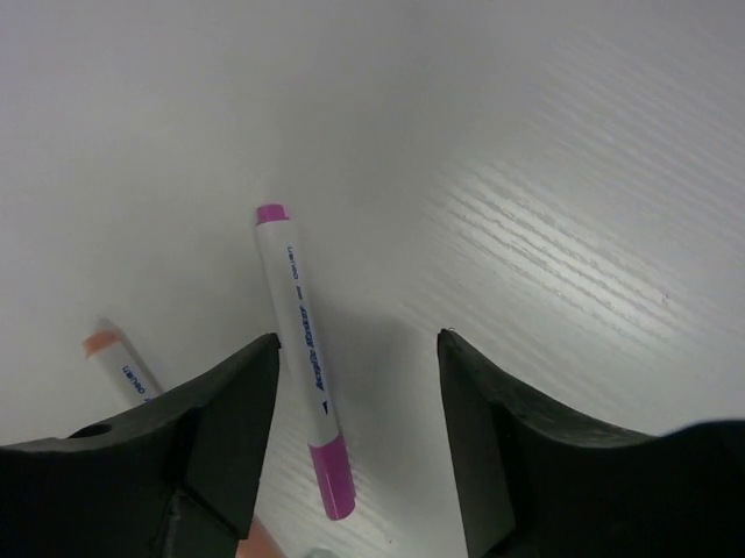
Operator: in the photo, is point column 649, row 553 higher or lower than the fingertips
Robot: Lower
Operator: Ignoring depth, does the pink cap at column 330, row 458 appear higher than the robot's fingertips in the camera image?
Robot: No
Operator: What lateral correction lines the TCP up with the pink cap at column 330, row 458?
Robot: Left by 0.013 m
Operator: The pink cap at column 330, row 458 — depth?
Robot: Roughly 0.181 m
